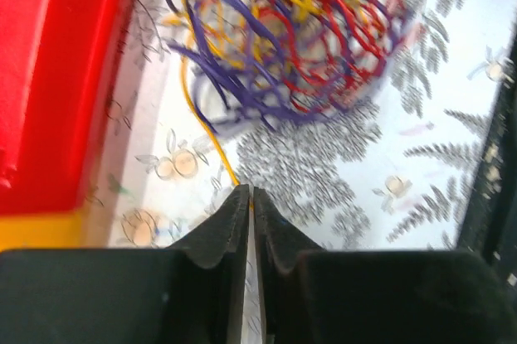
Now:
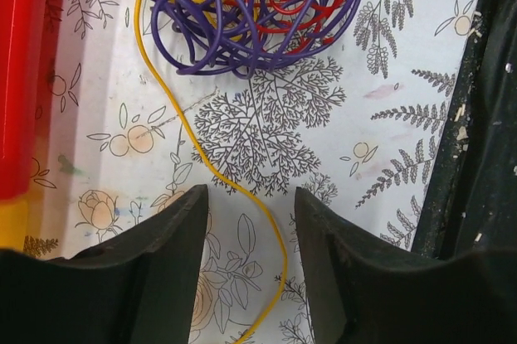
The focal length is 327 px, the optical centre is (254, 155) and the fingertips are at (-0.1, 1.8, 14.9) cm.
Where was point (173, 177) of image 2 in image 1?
[212, 201]
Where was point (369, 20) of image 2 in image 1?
[406, 63]
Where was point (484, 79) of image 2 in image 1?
[516, 123]
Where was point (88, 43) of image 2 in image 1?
[145, 74]
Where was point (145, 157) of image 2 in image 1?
[188, 180]
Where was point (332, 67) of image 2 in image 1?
[369, 105]
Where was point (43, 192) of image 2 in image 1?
[91, 209]
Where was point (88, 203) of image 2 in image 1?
[131, 221]
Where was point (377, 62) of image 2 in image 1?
[412, 103]
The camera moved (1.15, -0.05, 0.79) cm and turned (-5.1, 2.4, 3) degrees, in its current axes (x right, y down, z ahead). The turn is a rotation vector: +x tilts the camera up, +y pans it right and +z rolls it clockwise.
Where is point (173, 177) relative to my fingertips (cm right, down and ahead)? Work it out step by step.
Same point in image 1: (212, 201)
Lens distortion: small
With the camera's turn undone = (212, 201) rotated by (5.1, -2.4, -3) degrees = (200, 174)
Parallax in x = 200 - 173 = 27 px
Pixels from centre = 200 - 254 = -54 px
Depth = (focal length * move right - pixels from centre * move ahead) / parallax = (327 * 1.15 - (-54) * 0.79) / 27 = (376.05 - (-42.66)) / 27 = 418.71 / 27 = 15.5 cm
Right of the camera = (x - centre x) * depth / focal length = (173 - 254) * 15.5 / 327 = -3.8 cm
Down from the camera = (y - centre y) * depth / focal length = (177 - 155) * 15.5 / 327 = 1.0 cm
From the fingertips = (right, down, depth) - fingertips = (-3.8, 1.0, 15.5) - (-0.1, 1.8, 14.9) = (-3.7, -0.8, 0.6) cm
Between the fingers? maybe
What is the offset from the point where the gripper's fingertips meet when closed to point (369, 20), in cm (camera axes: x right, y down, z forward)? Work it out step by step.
Same point in image 1: (406, 63)
Lens distortion: small
With the camera's turn undone = (406, 63) rotated by (5.1, -2.4, -3) degrees = (388, 25)
Parallax in x = 388 - 369 = 19 px
Pixels from centre = 388 - 254 = 134 px
Depth = (focal length * move right - pixels from centre * move ahead) / parallax = (327 * 1.15 - 134 * 0.79) / 19 = (376.05 - 105.86) / 19 = 270.19 / 19 = 14.2 cm
Right of the camera = (x - centre x) * depth / focal length = (369 - 254) * 14.2 / 327 = 5.0 cm
Down from the camera = (y - centre y) * depth / focal length = (20 - 155) * 14.2 / 327 = -5.9 cm
From the fingertips = (right, down, depth) - fingertips = (5.0, -5.9, 14.2) - (-0.1, 1.8, 14.9) = (5.1, -7.7, -0.7) cm
Between the fingers? no
